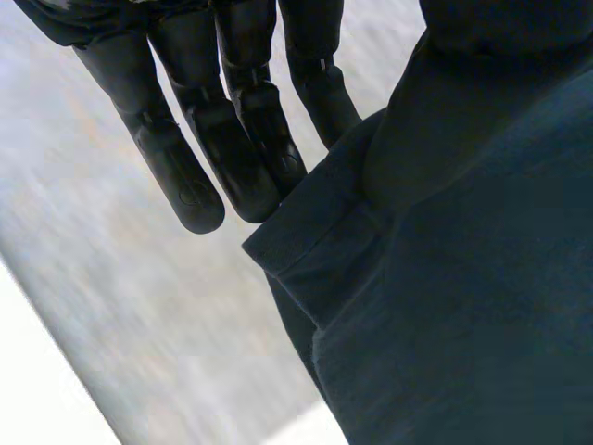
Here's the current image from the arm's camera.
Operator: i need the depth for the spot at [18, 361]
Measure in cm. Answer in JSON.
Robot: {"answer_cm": 49.6}
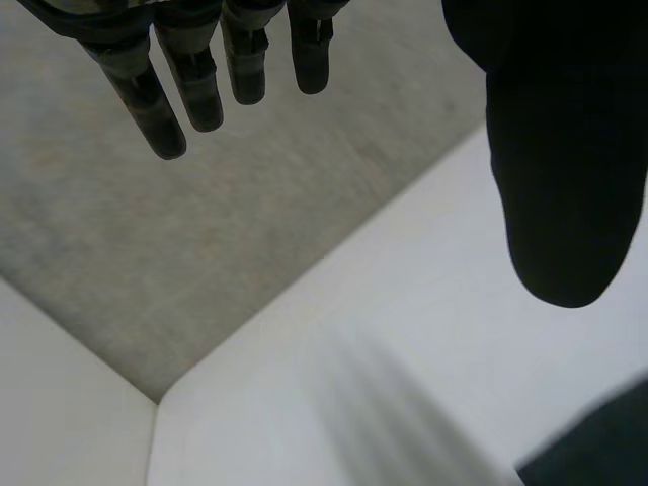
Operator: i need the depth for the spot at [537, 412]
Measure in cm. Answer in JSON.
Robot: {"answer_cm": 32.8}
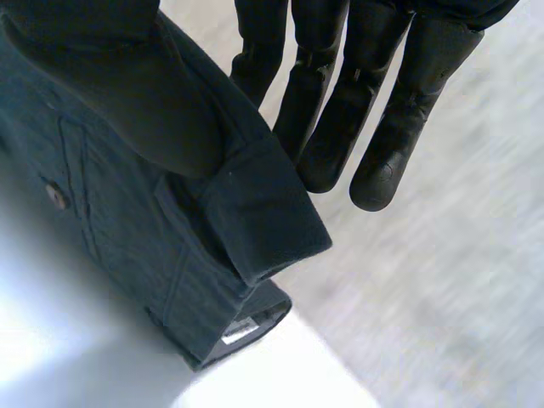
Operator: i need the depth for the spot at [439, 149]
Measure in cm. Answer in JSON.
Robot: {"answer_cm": 49.5}
